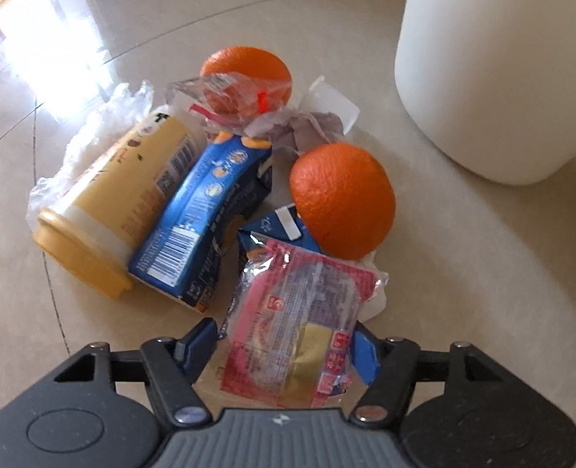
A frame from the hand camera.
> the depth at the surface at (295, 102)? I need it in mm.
267mm
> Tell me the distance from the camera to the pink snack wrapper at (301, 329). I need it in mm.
124mm
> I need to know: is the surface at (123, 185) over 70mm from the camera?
yep
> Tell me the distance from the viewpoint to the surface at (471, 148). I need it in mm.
229mm
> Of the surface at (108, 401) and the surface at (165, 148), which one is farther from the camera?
the surface at (165, 148)
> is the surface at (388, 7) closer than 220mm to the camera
nope
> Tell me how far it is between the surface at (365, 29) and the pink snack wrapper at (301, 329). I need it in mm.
386mm
